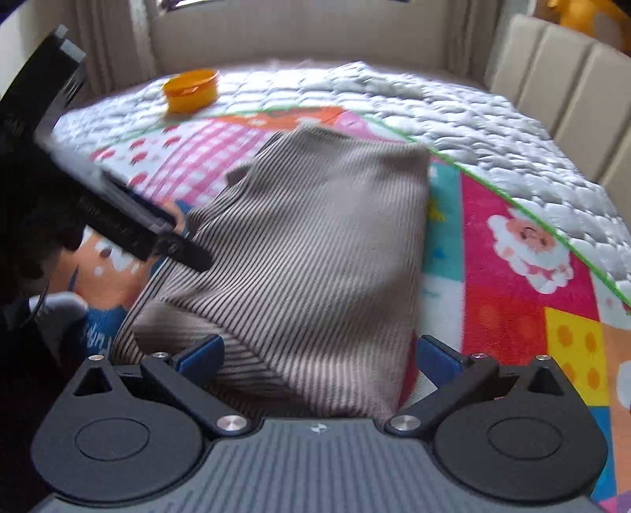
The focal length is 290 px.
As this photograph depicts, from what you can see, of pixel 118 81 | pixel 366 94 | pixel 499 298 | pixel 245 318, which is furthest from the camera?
pixel 118 81

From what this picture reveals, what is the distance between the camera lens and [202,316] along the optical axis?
165 mm

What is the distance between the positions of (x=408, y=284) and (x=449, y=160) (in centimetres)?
24.8

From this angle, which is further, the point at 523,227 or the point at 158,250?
the point at 523,227

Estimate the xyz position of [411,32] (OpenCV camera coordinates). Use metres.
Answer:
(0.486, -1.235, 1.127)

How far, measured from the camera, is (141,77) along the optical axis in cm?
113.8

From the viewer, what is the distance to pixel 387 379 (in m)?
0.165

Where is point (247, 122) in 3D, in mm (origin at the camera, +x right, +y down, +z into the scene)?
(-111, -226, 413)

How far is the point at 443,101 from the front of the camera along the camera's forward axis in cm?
53.0

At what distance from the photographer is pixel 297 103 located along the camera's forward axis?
479 millimetres

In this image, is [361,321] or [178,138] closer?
[361,321]

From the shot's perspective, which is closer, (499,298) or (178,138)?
(499,298)

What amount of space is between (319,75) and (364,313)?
2.069 ft

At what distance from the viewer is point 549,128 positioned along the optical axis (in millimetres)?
503

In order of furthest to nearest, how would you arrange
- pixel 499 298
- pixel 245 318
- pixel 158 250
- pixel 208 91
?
1. pixel 208 91
2. pixel 499 298
3. pixel 245 318
4. pixel 158 250

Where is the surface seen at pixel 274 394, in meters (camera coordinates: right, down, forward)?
(-0.025, 0.070, 0.151)

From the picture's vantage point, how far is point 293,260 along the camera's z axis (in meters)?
0.206

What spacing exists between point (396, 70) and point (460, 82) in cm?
33.1

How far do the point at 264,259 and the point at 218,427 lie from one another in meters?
0.157

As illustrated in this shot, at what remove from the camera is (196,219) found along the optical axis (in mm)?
233

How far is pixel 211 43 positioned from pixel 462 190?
156.3cm

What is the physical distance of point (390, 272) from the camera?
20.9cm

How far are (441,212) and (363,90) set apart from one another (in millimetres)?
411
